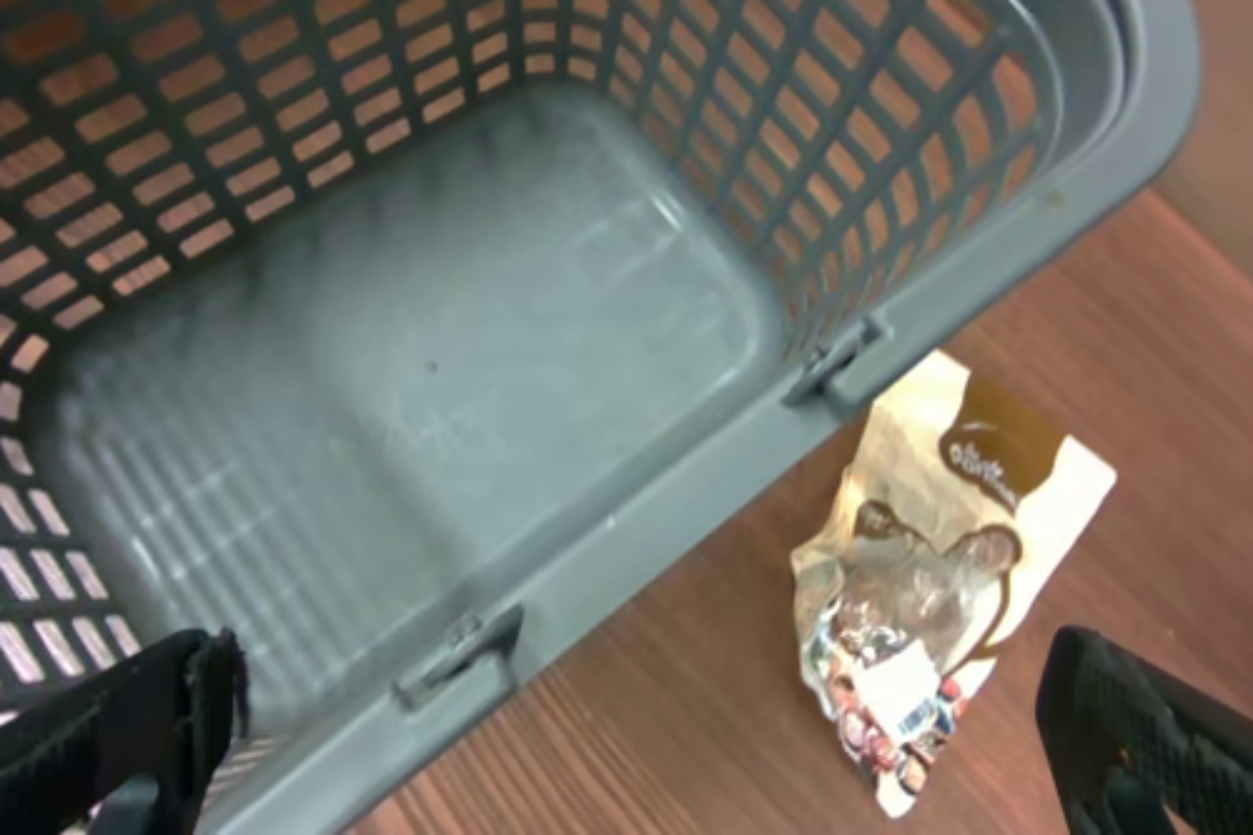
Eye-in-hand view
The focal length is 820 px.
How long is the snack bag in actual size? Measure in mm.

198 mm

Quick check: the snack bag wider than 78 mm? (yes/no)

yes

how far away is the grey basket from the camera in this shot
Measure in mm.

430 mm

